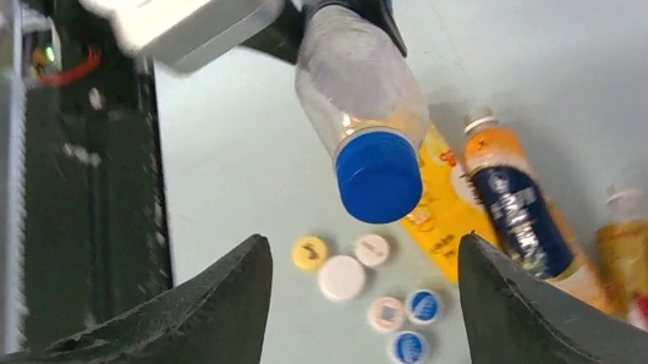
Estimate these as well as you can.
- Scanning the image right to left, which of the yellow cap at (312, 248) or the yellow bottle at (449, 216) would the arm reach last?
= the yellow cap
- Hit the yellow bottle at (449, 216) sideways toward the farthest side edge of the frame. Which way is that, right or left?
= left
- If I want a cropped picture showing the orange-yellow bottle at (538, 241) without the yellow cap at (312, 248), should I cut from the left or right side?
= left
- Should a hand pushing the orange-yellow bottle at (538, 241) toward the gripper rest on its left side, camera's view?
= no
